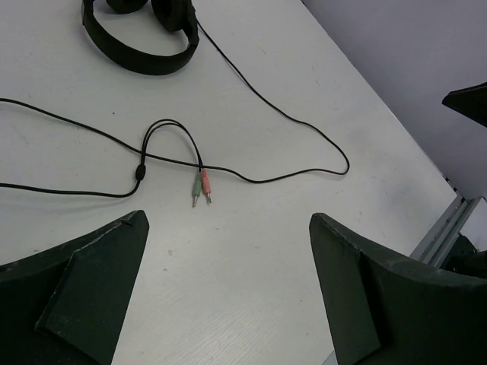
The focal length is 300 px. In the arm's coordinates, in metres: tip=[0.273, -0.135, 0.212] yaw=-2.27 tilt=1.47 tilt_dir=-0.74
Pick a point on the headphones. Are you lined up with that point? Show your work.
Headphones: pixel (176, 14)
Going straight down, the gripper lands at: (149, 298)
Error right in the picture ≈ -0.039 m (as if seen from straight overhead; perspective puts the point's pixel right of the landing spot)
Error up in the picture ≈ 0.399 m
Picture right, in the arm's axes = (cos(yaw), sin(yaw)) = (cos(-2.27), sin(-2.27)) = (-0.644, -0.765)
Picture up, in the arm's axes = (-sin(yaw), cos(yaw)) = (0.765, -0.644)
Move = error right · picture right + error up · picture up = -0.039 · (-0.644, -0.765) + 0.399 · (0.765, -0.644) = (0.330, -0.227) m
New position = tip + move = (0.273, -0.135) + (0.330, -0.227) = (0.603, -0.362) m
Distance to move = √(0.330² + (-0.227)²) = 0.401 m
Lined up (within 0.02 m)? 0.401 ≥ 0.02, so no
